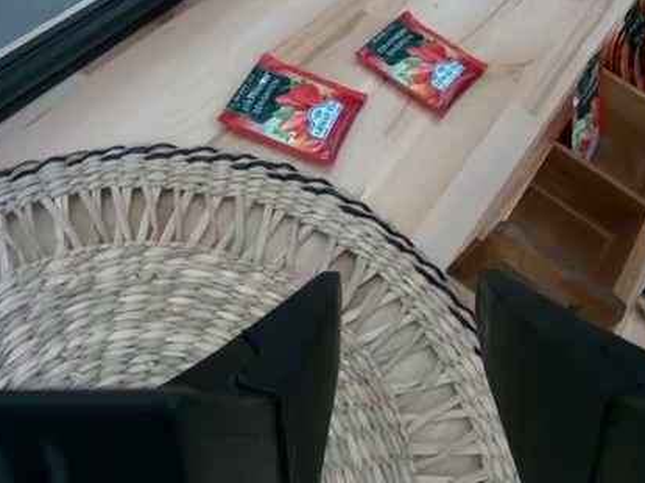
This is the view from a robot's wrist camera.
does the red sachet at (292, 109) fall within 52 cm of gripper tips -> yes
